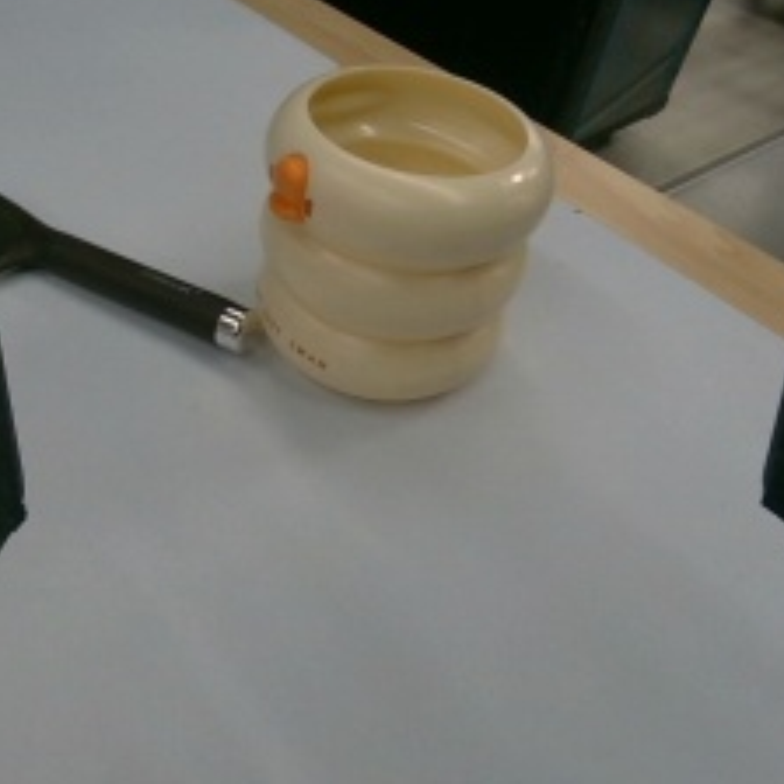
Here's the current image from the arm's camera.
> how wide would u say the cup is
around 9.5 centimetres
